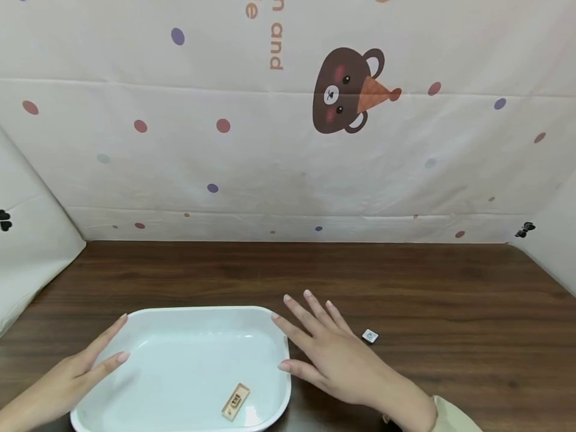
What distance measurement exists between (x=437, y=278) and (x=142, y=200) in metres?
0.60

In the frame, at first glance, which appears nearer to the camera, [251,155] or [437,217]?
[251,155]

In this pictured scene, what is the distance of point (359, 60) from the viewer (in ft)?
1.16

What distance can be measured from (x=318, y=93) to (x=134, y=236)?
1.635ft

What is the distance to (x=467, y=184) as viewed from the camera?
54.2 centimetres

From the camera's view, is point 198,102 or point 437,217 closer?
point 198,102

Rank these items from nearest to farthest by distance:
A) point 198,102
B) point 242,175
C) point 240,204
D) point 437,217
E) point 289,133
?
point 198,102
point 289,133
point 242,175
point 240,204
point 437,217

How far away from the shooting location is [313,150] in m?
0.45

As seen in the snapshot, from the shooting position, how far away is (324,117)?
1.315 ft

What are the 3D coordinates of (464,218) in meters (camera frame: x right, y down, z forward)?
(0.380, 0.007, 0.613)

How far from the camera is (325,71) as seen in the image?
35.7 cm

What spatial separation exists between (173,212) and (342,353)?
0.41m

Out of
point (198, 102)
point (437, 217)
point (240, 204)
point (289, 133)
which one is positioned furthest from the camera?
point (437, 217)

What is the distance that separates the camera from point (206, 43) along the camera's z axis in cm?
31.8

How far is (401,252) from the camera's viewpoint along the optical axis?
25.49 inches

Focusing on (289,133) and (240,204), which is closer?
(289,133)

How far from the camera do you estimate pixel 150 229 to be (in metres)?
0.58

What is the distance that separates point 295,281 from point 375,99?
0.37 m

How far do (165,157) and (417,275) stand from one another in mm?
538

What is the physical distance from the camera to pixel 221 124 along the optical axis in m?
0.40

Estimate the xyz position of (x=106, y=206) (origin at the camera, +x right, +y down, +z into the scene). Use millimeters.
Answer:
(-349, -20, 522)

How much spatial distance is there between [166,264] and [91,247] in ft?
0.61

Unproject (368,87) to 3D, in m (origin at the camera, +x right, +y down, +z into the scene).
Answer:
(0.109, -0.194, 0.381)
